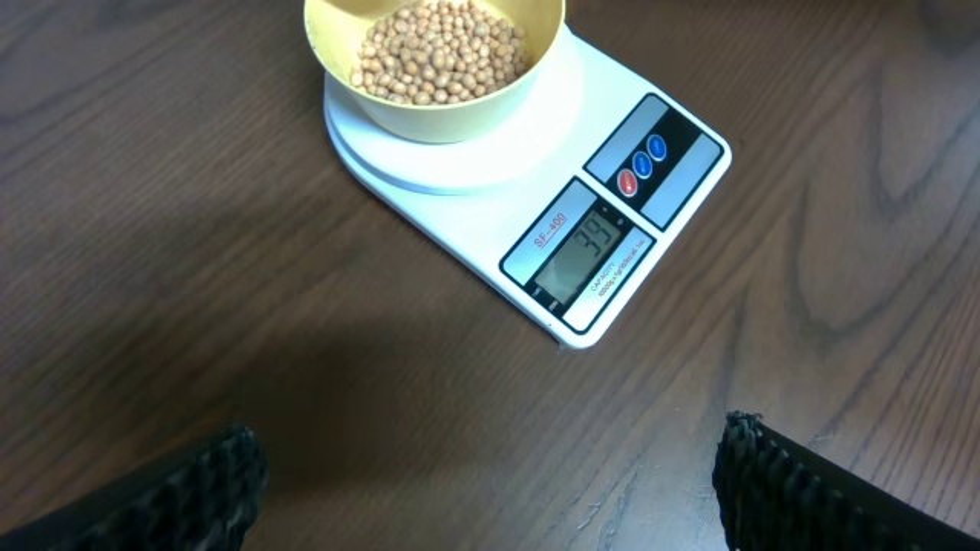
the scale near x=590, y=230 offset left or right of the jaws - right 5 centimetres
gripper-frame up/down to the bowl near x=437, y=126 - up 3 centimetres
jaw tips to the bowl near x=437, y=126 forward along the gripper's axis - 16 centimetres
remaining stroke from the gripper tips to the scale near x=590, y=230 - 17 centimetres
